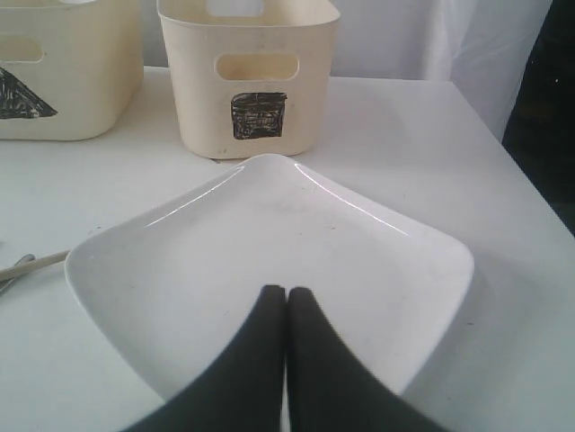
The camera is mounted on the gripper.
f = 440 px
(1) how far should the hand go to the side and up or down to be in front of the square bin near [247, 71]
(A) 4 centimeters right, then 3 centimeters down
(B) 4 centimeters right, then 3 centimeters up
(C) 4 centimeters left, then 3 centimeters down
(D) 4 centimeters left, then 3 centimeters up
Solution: (D) 4 centimeters left, then 3 centimeters up
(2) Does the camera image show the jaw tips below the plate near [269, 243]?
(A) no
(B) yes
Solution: (B) yes
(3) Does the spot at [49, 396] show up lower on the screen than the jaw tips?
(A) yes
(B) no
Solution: (A) yes
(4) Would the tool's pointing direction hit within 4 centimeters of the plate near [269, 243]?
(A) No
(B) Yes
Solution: (A) No
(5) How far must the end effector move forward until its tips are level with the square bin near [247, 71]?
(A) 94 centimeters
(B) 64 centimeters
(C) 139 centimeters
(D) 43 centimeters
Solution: (D) 43 centimeters
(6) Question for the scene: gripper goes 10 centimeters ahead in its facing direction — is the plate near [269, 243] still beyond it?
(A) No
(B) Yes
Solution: (B) Yes
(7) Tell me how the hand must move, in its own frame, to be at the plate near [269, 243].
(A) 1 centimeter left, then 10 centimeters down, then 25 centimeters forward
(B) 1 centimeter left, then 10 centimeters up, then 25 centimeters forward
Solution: (A) 1 centimeter left, then 10 centimeters down, then 25 centimeters forward
